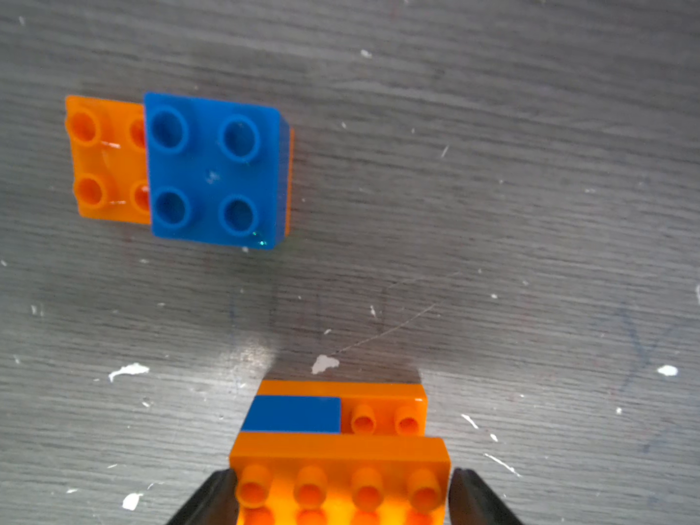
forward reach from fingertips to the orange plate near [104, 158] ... 0.039 meters.
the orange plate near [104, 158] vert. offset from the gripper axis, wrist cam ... 0.078 meters up.
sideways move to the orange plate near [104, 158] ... 0.074 meters left.
